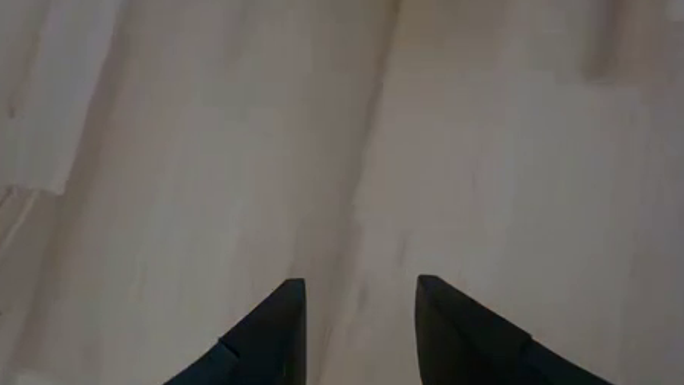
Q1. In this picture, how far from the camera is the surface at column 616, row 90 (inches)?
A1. 7

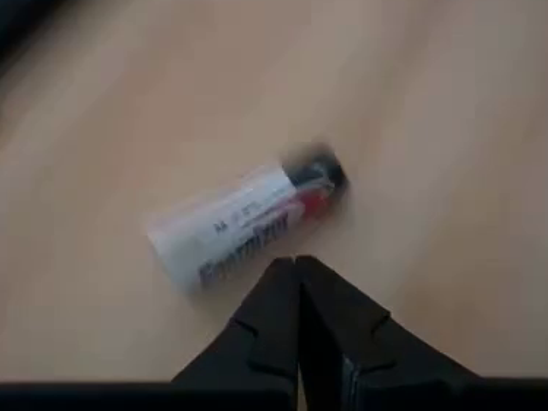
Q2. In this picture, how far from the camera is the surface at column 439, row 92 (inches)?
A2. 5

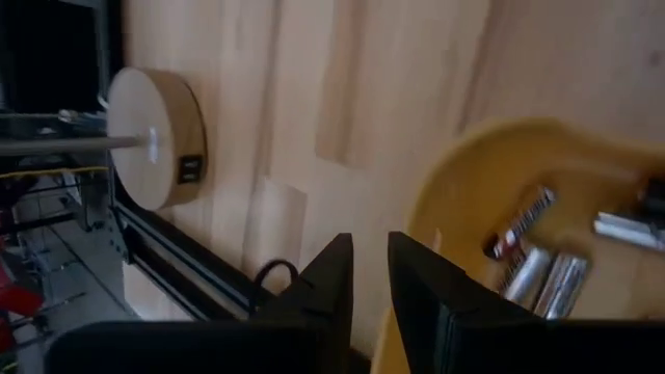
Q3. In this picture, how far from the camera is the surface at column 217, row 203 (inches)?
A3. 13

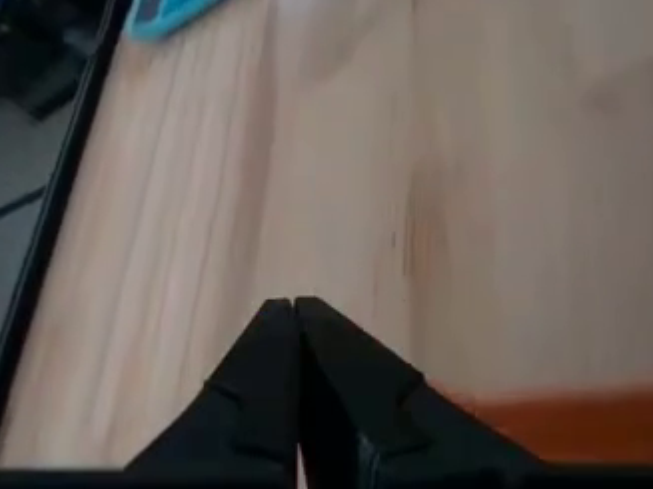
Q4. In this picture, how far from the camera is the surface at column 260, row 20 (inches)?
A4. 22

